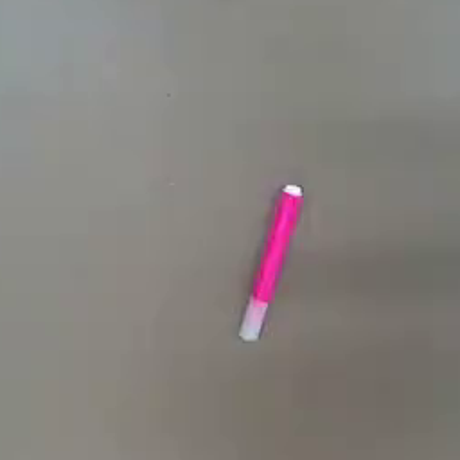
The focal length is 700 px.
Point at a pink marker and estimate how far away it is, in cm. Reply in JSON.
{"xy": [290, 202], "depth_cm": 55.1}
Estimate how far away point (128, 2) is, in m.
0.511
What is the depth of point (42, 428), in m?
0.609
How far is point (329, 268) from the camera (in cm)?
57.7
